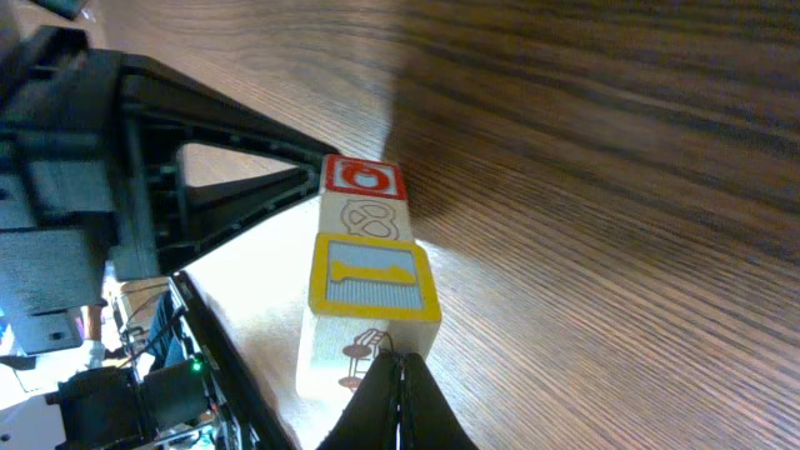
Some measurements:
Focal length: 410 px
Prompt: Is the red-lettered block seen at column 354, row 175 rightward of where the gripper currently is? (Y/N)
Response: N.

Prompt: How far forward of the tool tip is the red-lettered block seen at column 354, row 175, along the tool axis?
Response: 0.067 m.

